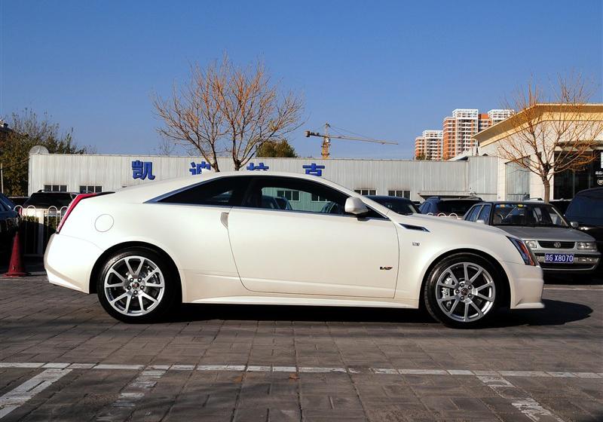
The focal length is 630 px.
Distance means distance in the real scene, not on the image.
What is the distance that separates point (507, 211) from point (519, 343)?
6.56m

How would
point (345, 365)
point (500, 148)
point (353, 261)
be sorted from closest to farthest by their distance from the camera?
point (345, 365), point (353, 261), point (500, 148)

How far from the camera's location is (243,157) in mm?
30031

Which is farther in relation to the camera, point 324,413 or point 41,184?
point 41,184

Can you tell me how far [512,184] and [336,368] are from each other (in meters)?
35.4

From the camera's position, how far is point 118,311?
618 centimetres

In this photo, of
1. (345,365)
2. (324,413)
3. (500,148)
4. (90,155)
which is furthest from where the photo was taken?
(90,155)

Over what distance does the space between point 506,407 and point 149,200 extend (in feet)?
13.0

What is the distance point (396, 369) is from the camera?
469 centimetres

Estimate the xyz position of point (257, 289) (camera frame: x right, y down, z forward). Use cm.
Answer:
(-43, 77, 614)

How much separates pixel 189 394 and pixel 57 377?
1.00 m

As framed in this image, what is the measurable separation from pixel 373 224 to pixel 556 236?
5.70 meters

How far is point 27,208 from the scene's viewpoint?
541 inches

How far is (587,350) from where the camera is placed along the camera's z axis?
5.60 meters

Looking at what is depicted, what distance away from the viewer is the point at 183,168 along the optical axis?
4384 cm

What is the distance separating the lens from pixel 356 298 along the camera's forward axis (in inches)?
243

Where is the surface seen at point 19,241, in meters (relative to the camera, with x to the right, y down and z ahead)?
(-4.49, 0.49, 10.05)

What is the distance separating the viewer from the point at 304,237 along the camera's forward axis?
614 centimetres

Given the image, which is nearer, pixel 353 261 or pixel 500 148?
pixel 353 261

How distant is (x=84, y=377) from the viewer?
4289mm

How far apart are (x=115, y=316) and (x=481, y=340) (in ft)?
11.6

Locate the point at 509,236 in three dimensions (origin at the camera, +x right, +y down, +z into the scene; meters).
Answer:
(2.16, 0.26, 6.52)
